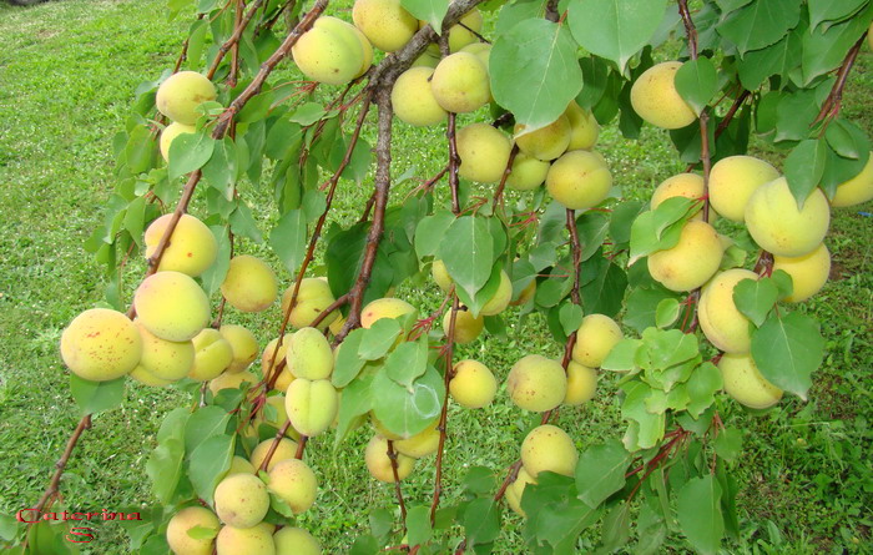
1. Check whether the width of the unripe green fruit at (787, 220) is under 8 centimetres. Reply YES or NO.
YES
